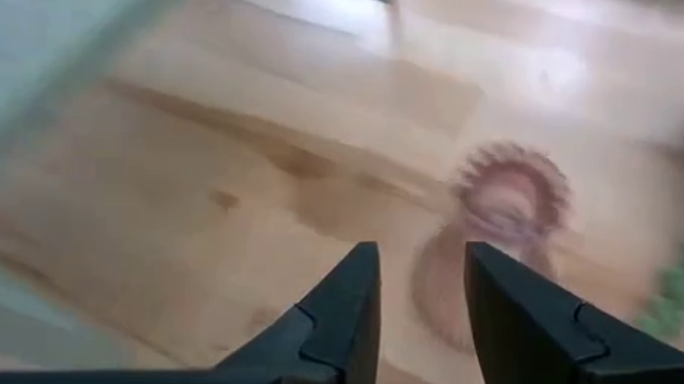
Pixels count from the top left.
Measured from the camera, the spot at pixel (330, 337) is seven centimetres away.
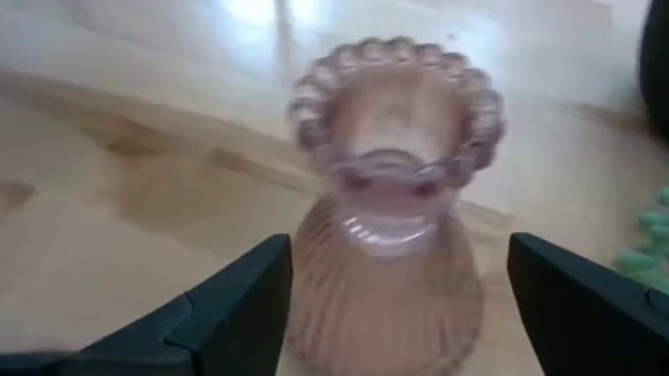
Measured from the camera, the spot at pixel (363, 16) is twenty-four centimetres away.
